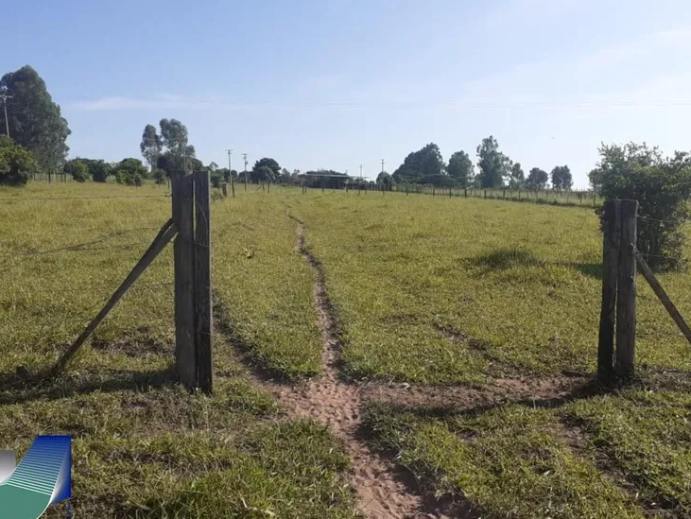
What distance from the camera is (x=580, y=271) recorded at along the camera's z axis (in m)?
10.4

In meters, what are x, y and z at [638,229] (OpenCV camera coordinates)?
(6.37, -0.65, 11.42)

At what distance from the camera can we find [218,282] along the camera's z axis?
30.2ft

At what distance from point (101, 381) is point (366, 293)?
4.81 meters

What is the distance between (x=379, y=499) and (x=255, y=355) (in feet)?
9.13

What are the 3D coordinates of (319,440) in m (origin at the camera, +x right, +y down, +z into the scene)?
(-0.20, 1.36, 4.03)

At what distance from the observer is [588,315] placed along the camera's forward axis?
768cm

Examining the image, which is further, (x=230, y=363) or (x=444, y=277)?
(x=444, y=277)

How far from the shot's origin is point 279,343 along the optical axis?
6.15 meters

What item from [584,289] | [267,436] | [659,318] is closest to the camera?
[267,436]

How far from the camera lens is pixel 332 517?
3.06 m

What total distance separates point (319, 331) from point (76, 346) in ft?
9.38

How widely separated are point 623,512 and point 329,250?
438 inches

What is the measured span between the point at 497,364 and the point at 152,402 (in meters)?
3.47

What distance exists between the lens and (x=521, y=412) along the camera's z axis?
14.7 feet

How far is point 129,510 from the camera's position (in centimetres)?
304

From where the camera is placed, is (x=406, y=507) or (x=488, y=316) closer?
(x=406, y=507)

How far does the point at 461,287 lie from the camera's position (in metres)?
9.39

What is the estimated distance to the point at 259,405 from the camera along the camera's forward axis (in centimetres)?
459

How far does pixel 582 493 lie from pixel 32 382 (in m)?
4.50

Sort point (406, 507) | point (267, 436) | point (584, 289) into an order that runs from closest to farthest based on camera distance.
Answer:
point (406, 507), point (267, 436), point (584, 289)

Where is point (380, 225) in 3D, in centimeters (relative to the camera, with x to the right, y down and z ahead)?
(122, -117, 1853)
